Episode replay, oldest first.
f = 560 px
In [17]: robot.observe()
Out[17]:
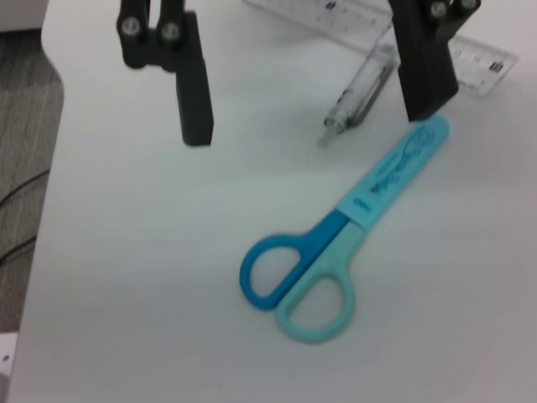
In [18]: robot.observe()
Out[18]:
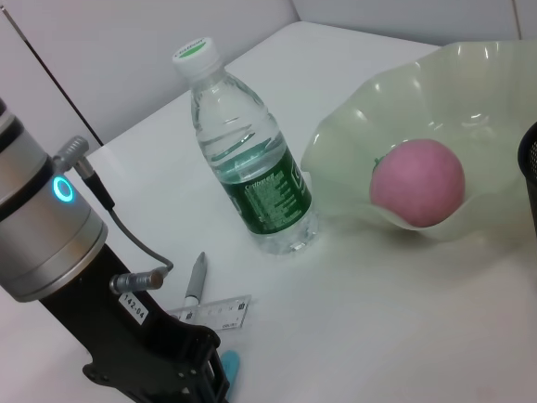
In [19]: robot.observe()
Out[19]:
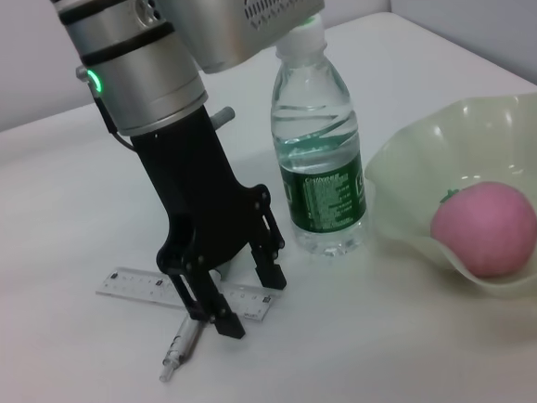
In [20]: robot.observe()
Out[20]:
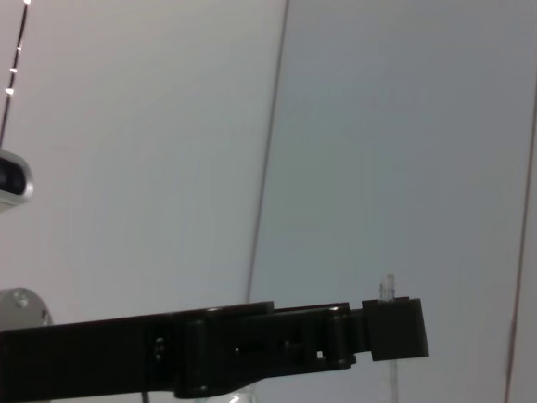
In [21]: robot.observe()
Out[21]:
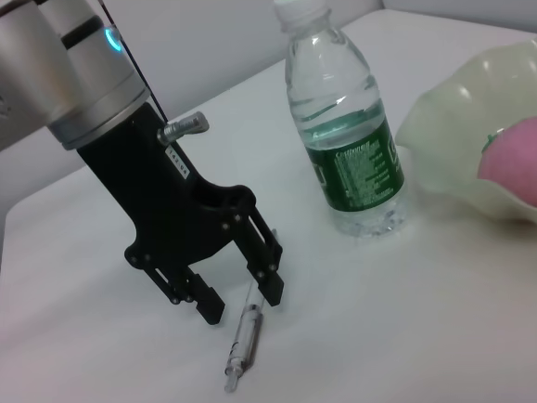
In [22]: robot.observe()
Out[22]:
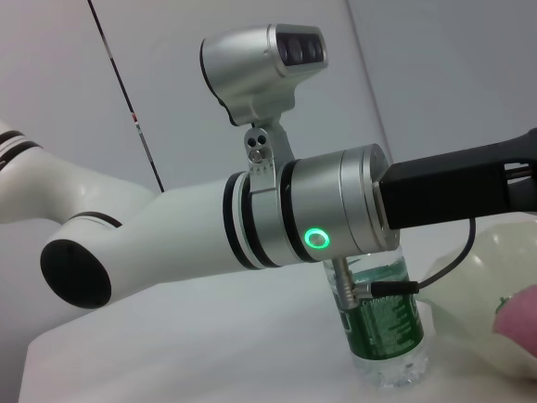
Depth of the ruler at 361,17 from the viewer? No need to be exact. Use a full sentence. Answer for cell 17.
The range from the camera to the ruler at 361,17 is 12 in.
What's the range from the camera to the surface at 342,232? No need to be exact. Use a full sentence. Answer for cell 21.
The distance between the lens and the surface at 342,232 is 17 in.
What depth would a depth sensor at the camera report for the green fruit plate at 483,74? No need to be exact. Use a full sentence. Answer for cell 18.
The green fruit plate at 483,74 is at a depth of 18 in.
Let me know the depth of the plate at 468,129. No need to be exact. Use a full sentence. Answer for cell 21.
The depth of the plate at 468,129 is 17 in.
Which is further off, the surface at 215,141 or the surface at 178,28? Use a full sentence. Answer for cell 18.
Between the surface at 215,141 and the surface at 178,28, the greater distance from the camera belongs to the surface at 178,28.
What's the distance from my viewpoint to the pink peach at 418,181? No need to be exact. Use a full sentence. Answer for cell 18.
The camera is separated from the pink peach at 418,181 by 15 in.
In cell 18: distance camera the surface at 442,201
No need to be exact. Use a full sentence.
The z-distance from the camera to the surface at 442,201 is 15 in.
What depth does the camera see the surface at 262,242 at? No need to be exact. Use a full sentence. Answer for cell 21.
The distance between the lens and the surface at 262,242 is 14 in.
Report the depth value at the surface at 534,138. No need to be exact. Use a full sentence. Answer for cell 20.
The depth of the surface at 534,138 is 20 in.
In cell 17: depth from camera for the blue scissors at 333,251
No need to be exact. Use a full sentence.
The picture puts the blue scissors at 333,251 at a depth of 9 in.
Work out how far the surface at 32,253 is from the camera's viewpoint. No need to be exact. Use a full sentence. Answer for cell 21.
The surface at 32,253 lies at roughly 24 in from the camera.
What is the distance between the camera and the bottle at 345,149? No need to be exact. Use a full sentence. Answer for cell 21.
Looking through the camera, the bottle at 345,149 is about 14 in away.
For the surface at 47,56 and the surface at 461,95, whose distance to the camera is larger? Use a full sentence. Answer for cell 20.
Between the surface at 47,56 and the surface at 461,95, the one lying at greater depth is the surface at 47,56.
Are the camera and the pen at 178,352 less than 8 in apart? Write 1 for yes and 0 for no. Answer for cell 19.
0
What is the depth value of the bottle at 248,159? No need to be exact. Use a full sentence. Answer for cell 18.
The camera is separated from the bottle at 248,159 by 16 in.
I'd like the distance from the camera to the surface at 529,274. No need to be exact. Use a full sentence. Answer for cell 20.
The surface at 529,274 sits 19 in from the camera.
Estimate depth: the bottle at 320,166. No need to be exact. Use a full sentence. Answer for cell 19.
Looking through the camera, the bottle at 320,166 is about 15 in away.
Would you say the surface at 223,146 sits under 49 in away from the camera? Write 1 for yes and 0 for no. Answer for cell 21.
1
